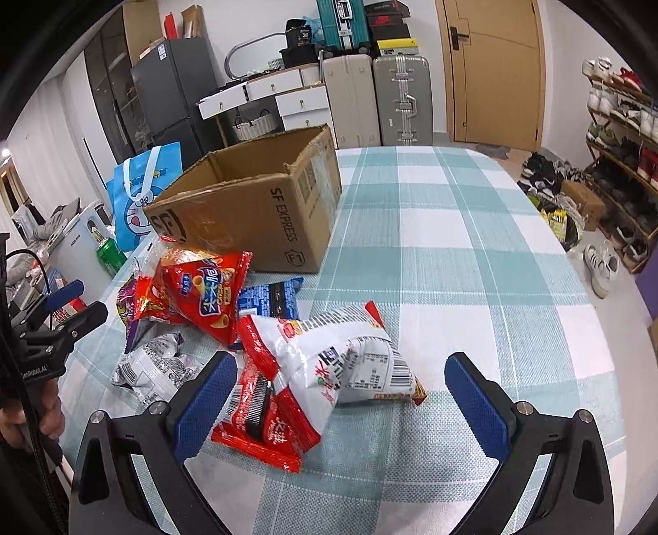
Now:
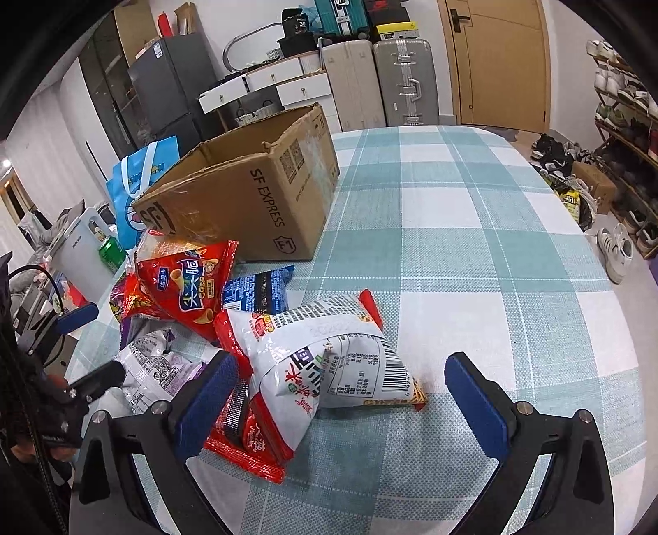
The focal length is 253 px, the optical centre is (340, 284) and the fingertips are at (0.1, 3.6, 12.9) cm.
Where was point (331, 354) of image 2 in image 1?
[352, 353]
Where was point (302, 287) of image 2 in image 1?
[310, 297]
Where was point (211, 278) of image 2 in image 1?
[228, 286]
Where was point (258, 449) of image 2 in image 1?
[278, 441]
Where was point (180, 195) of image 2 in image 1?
[196, 205]
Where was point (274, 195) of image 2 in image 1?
[290, 213]
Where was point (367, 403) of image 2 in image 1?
[377, 396]
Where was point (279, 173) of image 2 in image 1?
[297, 193]
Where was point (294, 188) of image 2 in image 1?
[307, 207]
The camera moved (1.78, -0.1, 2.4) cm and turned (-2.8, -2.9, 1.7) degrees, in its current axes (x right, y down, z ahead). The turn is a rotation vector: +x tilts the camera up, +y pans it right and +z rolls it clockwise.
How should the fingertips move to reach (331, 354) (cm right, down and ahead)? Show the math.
Match in image 1: (352, 353)
Lens distortion: small
With the camera's turn undone = (352, 353) rotated by (2.8, 2.9, -1.7) degrees = (367, 340)
Shift in x = 367 - 331 = 36 px
Pixels from centre = 367 - 340 = 27 px
Depth = (focal length * move right - pixels from centre * move ahead) / shift = (253 * 1.78 - 27 * 2.4) / 36 = (450.34 - 64.8) / 36 = 385.54 / 36 = 10.7 cm
Right of the camera = (x - centre x) * depth / focal length = (331 - 340) * 10.7 / 253 = -0.4 cm
Down from the camera = (y - centre y) * depth / focal length = (354 - 284) * 10.7 / 253 = 3.0 cm
Offset = (right, down, depth) - fingertips = (-0.4, 3.0, 10.7) - (0.1, 3.6, 12.9) = (-0.5, -0.6, -2.2) cm
Between the fingers? maybe
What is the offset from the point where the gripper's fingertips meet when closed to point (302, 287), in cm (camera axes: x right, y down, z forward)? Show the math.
Match in image 1: (310, 297)
Lens distortion: small
With the camera's turn undone = (310, 297) rotated by (2.8, 2.9, -1.7) degrees = (323, 285)
Shift in x = 323 - 302 = 21 px
Pixels from centre = 323 - 340 = -17 px
Depth = (focal length * move right - pixels from centre * move ahead) / shift = (253 * 1.78 - (-17) * 2.4) / 21 = (450.34 - (-40.8)) / 21 = 491.14 / 21 = 23.4 cm
Right of the camera = (x - centre x) * depth / focal length = (302 - 340) * 23.4 / 253 = -3.5 cm
Down from the camera = (y - centre y) * depth / focal length = (287 - 284) * 23.4 / 253 = 0.3 cm
Offset = (right, down, depth) - fingertips = (-3.5, 0.3, 23.4) - (0.1, 3.6, 12.9) = (-3.6, -3.3, 10.5) cm
Between the fingers? no
